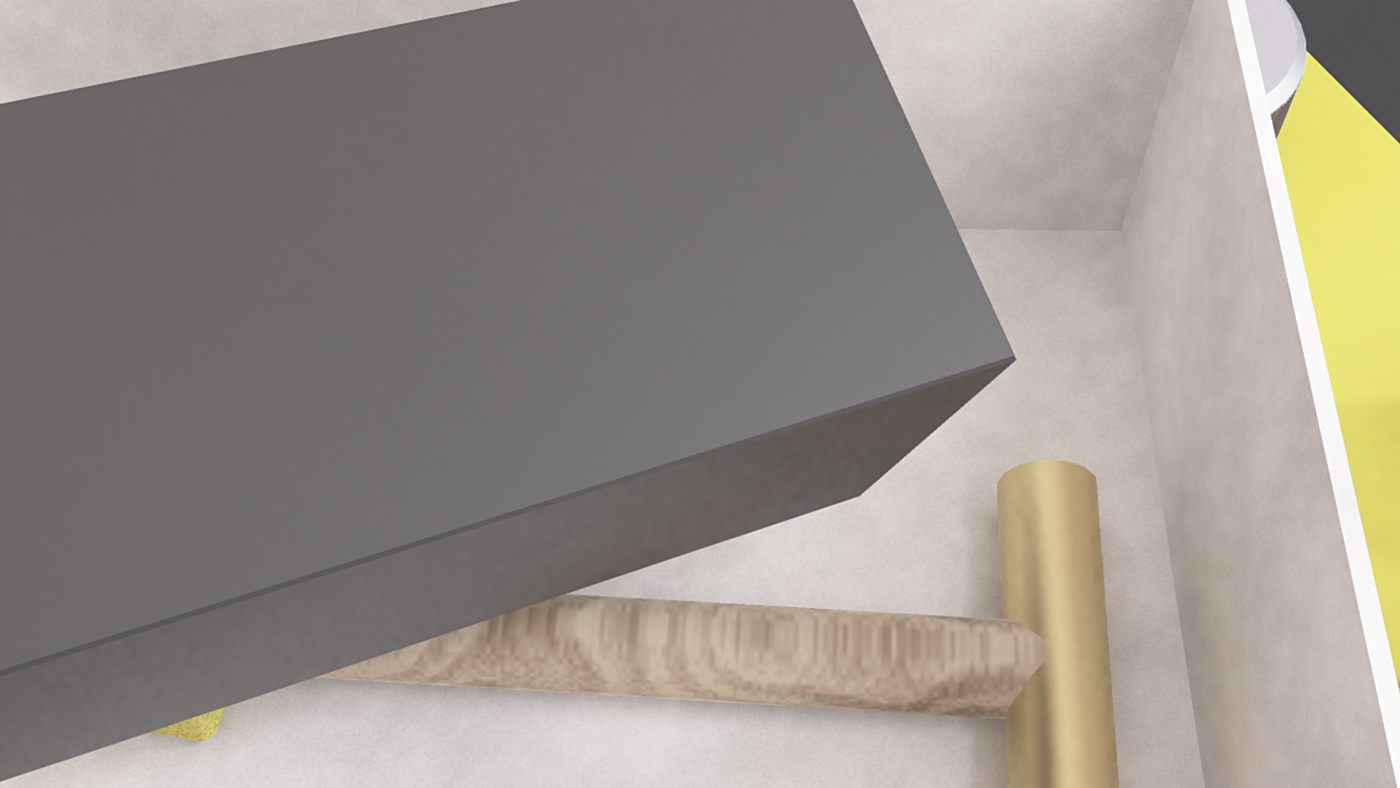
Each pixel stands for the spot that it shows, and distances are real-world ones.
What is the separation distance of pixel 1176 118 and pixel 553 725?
0.766 feet

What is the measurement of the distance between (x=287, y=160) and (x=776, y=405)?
0.100 m

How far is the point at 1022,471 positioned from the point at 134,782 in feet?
0.793

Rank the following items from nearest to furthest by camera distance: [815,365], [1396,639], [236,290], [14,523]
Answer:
1. [14,523]
2. [236,290]
3. [815,365]
4. [1396,639]

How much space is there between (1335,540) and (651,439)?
141 millimetres

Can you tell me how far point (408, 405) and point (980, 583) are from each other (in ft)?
0.695

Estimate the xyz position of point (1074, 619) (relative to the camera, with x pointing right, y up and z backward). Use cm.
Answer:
(9.3, -5.6, -43.0)

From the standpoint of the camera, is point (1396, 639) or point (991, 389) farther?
point (991, 389)

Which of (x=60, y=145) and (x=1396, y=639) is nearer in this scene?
(x=60, y=145)

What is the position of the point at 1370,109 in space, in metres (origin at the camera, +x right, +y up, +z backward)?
(0.687, 0.291, -1.766)

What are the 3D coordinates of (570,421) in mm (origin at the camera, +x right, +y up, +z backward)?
(-23, -5, -310)

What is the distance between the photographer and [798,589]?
46.5cm

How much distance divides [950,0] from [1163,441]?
13.5 centimetres

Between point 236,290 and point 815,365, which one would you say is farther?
point 815,365

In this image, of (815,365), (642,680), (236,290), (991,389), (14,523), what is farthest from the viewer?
(991,389)

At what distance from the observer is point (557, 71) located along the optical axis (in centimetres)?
33.5

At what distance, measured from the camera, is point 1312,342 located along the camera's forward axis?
0.366 m

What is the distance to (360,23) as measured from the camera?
46.7 centimetres

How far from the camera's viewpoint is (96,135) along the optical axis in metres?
0.306

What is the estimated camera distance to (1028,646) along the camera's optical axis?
427 mm

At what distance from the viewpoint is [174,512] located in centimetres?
28.6

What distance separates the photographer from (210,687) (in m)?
0.342

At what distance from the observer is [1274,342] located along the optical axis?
38.4cm
